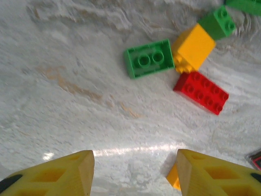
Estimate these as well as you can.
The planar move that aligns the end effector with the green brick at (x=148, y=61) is 0.6 inches right and 1.3 inches up.
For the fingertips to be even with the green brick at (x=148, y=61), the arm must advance 3.9 inches.
